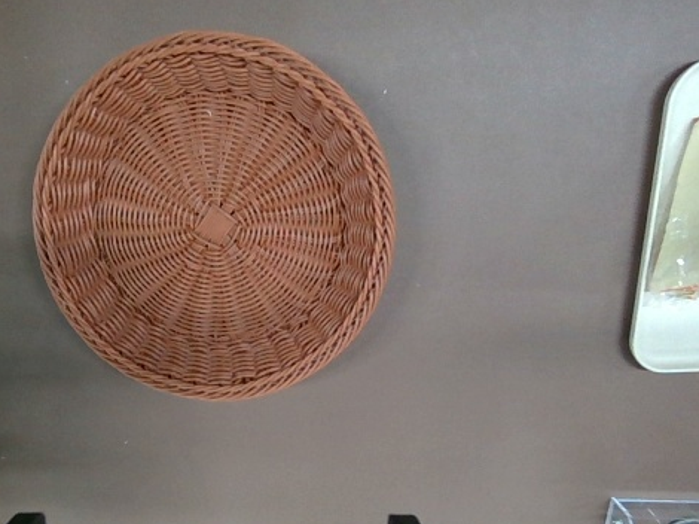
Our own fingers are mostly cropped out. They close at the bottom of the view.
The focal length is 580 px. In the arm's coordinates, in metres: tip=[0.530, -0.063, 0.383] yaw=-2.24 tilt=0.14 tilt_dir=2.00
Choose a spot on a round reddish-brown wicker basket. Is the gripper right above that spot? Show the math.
Round reddish-brown wicker basket: at (216, 215)
Going straight down, the gripper lands at: (274, 277)
Gap right in the picture: about -0.050 m
Gap up in the picture: about 0.055 m
Picture right, in the arm's axes = (cos(yaw), sin(yaw)) = (cos(-2.24), sin(-2.24)) = (-0.620, -0.784)
Picture up, in the arm's axes = (-sin(yaw), cos(yaw)) = (0.784, -0.620)
Move = gap right * picture right + gap up * picture up = -0.050 * (-0.620, -0.784) + 0.055 * (0.784, -0.620) = (0.074, 0.005) m
New position = tip + move = (0.530, -0.063) + (0.074, 0.005) = (0.604, -0.058) m
Distance to move = sqrt(0.074^2 + 0.005^2) = 0.074 m
Lined up (within 0.02 m)? 0.074 >= 0.02, so no
